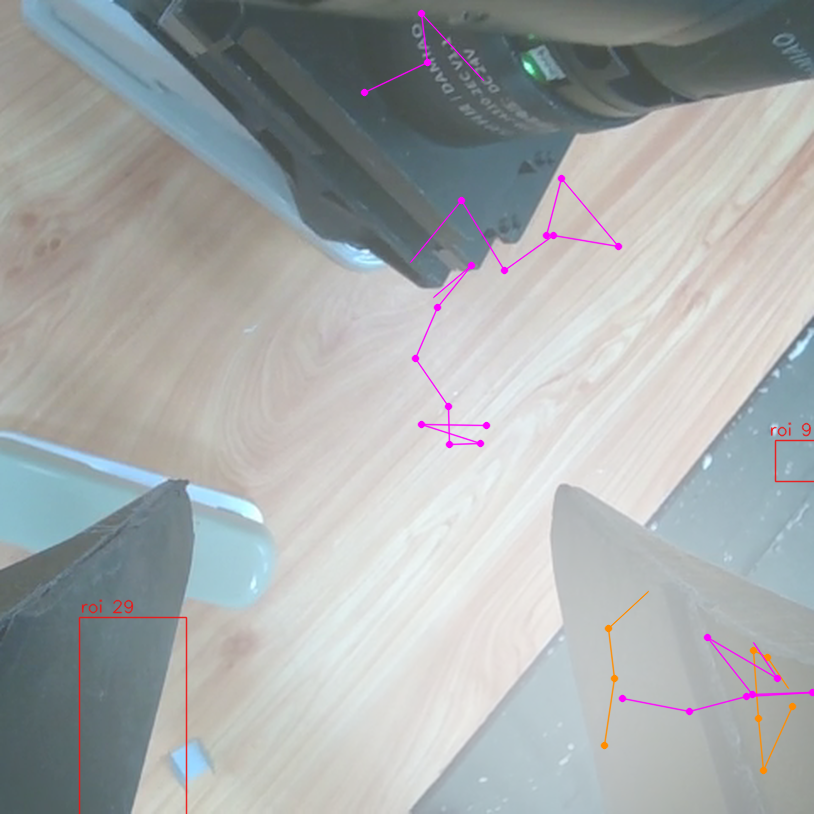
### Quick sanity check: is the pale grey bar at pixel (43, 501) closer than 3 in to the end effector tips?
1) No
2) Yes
1

